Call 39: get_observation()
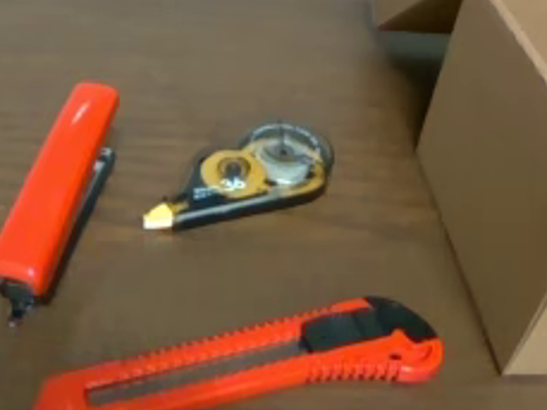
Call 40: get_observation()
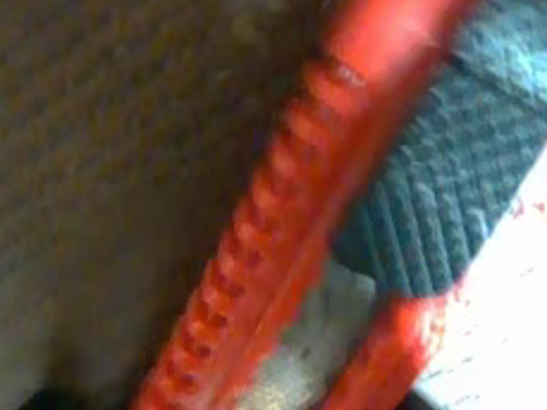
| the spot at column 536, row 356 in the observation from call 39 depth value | 0.291 meters |
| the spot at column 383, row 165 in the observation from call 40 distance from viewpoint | 0.072 meters |
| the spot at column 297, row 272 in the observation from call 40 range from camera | 0.080 meters |
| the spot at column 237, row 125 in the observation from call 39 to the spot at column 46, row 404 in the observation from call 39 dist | 0.182 meters |
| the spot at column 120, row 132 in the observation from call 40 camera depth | 0.080 meters |
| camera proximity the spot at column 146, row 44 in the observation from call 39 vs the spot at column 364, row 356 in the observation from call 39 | the spot at column 364, row 356 in the observation from call 39 |
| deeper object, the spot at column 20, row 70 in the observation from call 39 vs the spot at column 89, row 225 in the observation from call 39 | the spot at column 20, row 70 in the observation from call 39 |
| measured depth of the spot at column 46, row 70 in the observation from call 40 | 0.077 meters |
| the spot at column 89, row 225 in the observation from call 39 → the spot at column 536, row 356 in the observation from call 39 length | 0.182 meters |
